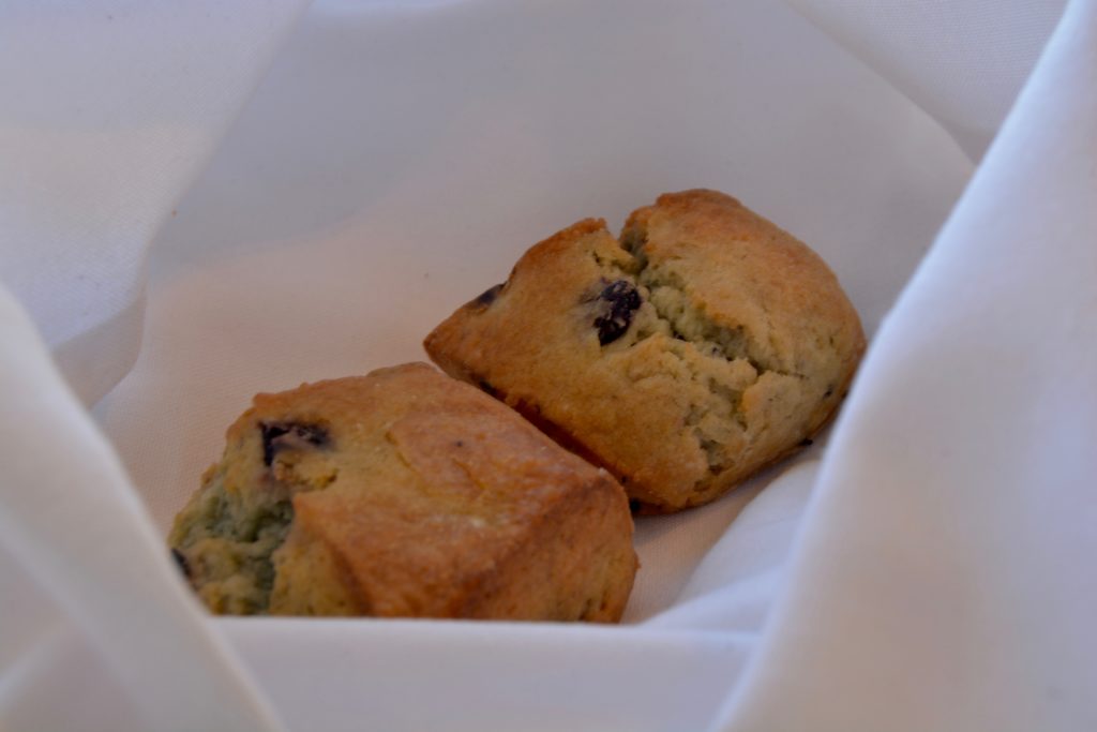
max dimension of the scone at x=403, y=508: 62 mm
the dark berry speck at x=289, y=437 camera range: 260 mm
